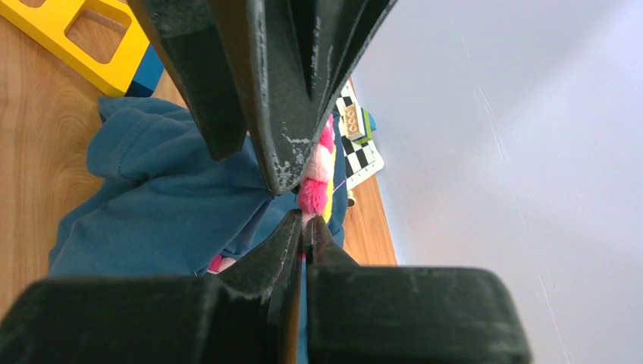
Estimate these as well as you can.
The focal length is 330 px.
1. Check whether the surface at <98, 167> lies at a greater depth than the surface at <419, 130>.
No
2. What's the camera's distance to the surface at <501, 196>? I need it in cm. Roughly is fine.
57 cm
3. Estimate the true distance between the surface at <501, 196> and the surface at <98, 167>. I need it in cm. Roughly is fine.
59 cm
